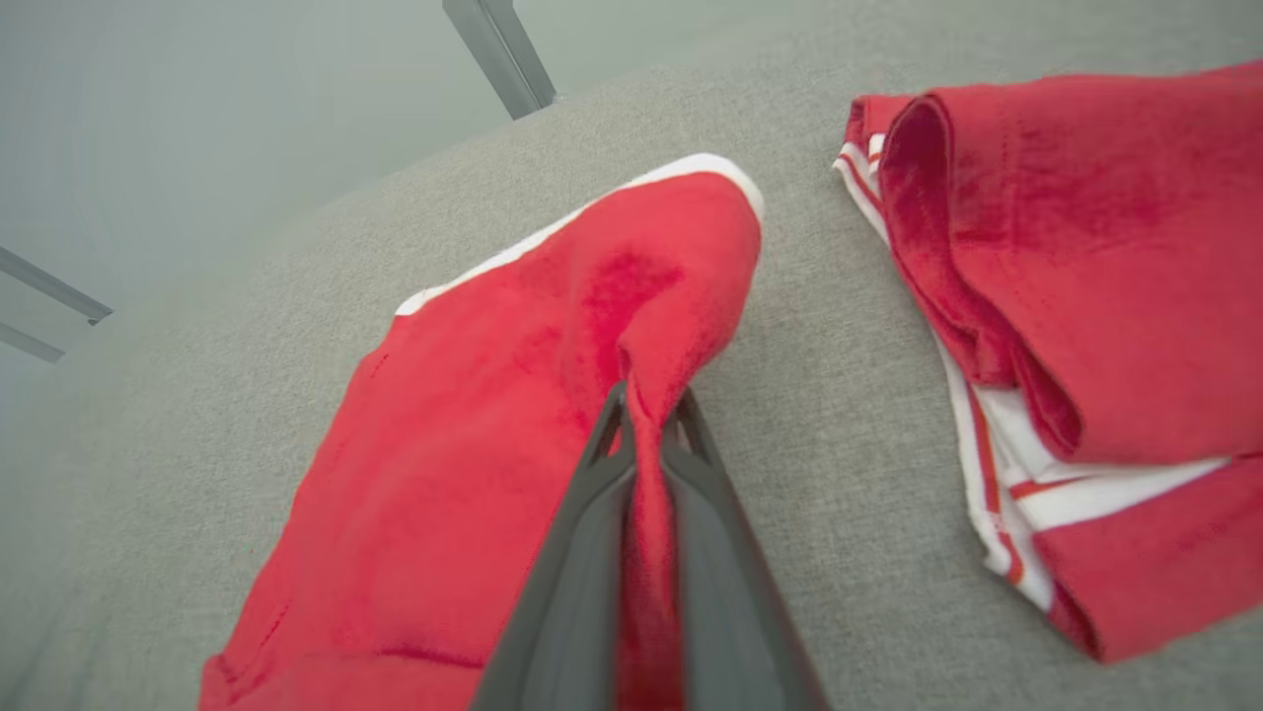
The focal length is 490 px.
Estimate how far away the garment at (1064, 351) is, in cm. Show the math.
Physical span ≈ 14.1 cm
Opposite edges: (1045, 80), (1087, 651)
Span in the image = √((1087 - 1045)² + (651 - 80)²) = 573 px
Depth = focal length × physical span / span in the image = 490 × 14.1 / 573 = 12.1 cm
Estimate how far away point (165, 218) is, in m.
0.787
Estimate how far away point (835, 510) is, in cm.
14.1
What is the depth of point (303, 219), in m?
0.414
